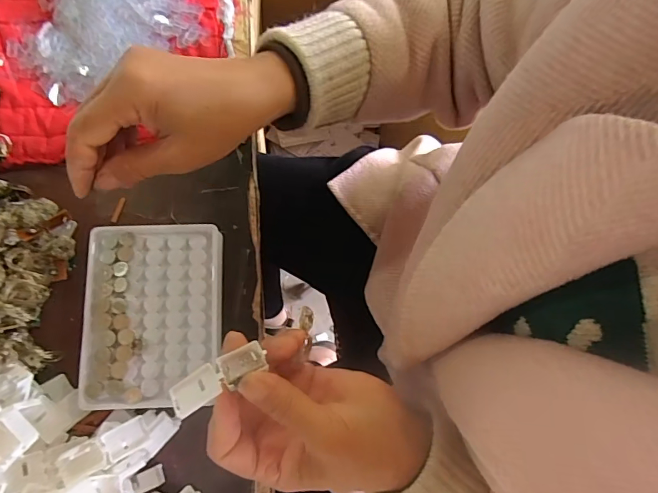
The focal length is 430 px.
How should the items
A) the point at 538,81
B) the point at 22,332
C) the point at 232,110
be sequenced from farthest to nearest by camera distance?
the point at 22,332
the point at 232,110
the point at 538,81

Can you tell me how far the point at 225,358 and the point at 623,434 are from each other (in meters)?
0.18

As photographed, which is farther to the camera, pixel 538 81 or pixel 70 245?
pixel 70 245

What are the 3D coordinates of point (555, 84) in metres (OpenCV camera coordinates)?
(0.108, -0.079, 0.218)

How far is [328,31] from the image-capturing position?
27.9 centimetres

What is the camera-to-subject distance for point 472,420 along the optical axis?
0.24 m

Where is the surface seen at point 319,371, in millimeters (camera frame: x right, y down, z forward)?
(-7, 83, 285)

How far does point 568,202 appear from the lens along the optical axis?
0.19m

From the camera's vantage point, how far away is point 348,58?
0.922 ft

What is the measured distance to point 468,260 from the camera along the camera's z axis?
8.99 inches

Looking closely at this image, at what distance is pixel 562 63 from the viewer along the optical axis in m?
0.21

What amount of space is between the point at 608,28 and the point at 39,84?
400mm

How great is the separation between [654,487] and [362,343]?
1.285 ft

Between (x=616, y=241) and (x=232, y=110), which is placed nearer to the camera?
(x=616, y=241)

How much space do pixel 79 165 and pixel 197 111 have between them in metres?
0.08

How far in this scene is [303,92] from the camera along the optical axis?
0.27m

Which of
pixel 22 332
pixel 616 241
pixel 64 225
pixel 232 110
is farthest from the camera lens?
pixel 64 225

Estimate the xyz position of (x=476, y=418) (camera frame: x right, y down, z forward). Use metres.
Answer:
(0.078, 0.092, 0.238)

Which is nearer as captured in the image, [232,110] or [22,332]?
[232,110]

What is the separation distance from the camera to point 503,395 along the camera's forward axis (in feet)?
0.74

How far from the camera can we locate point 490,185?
238 millimetres

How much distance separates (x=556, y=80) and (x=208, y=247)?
0.784ft
